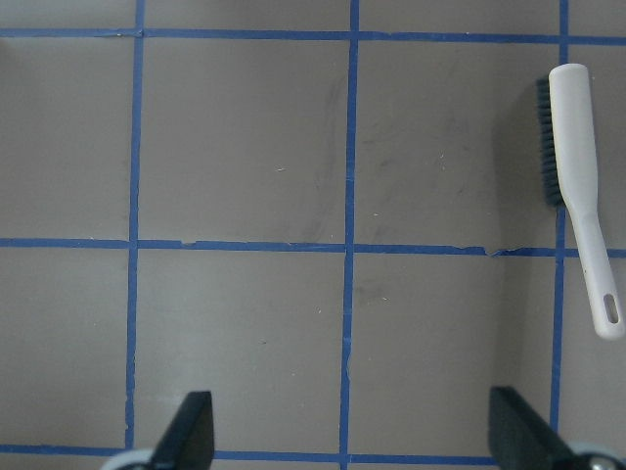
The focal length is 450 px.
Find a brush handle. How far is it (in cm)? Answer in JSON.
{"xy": [607, 315], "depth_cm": 42.5}
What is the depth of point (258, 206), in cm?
51.4
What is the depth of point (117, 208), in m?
0.515
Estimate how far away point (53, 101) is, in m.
0.514
